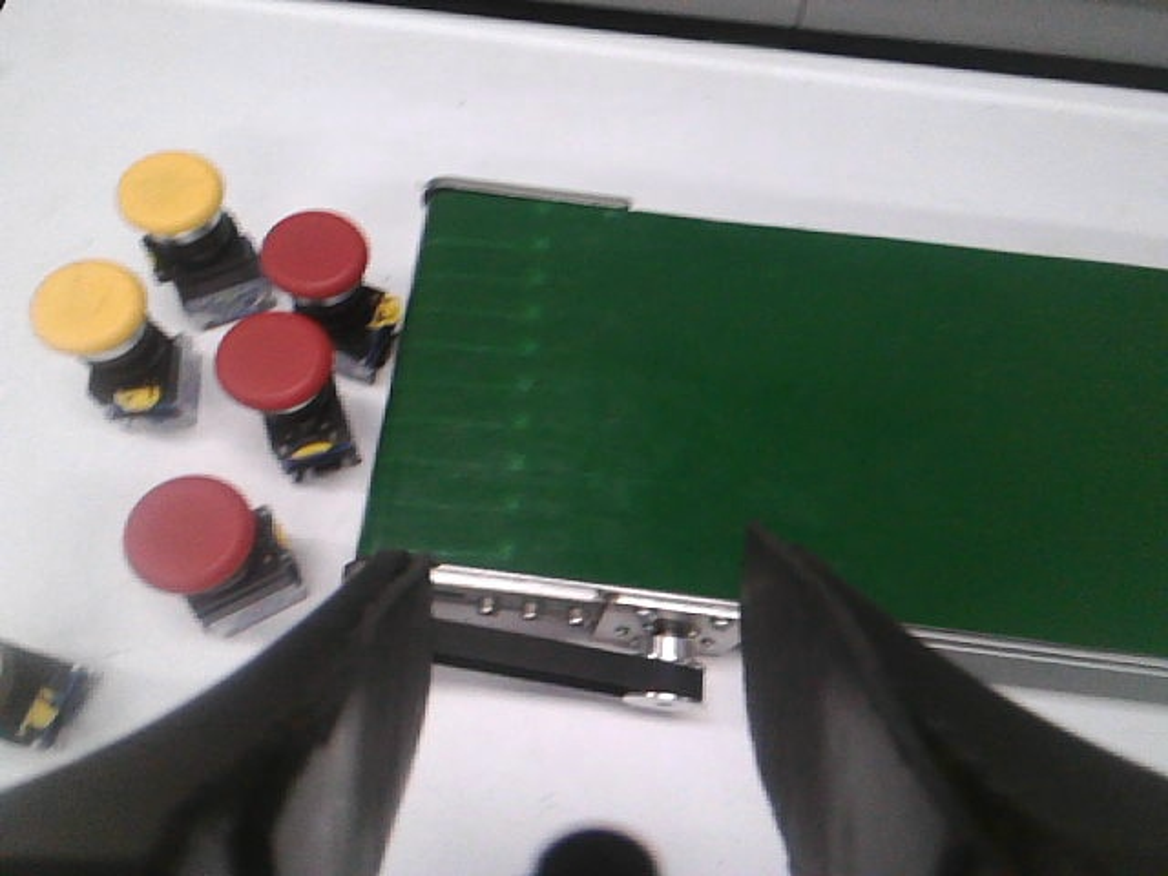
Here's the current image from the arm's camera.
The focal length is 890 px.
Check whether the width of the yellow button at [172, 190] is under 9cm.
Yes.
What distance is the yellow button at [172, 190] from the camera at?
Roughly 32.9cm.
